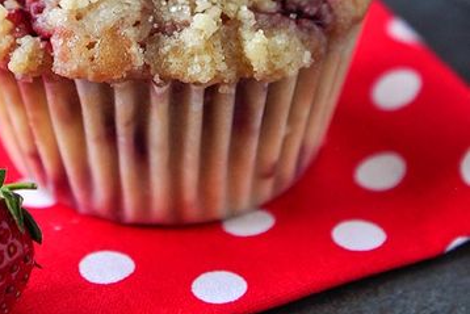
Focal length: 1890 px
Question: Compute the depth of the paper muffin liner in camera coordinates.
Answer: 31.9 centimetres.

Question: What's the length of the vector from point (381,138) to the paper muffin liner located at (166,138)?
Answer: 4.7 centimetres.

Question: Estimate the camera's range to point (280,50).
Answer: 31.0 centimetres.

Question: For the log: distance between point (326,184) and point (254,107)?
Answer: 2.6 centimetres.

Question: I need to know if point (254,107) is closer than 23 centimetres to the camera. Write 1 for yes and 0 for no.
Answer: 0

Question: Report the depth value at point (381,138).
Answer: 34.5 centimetres.

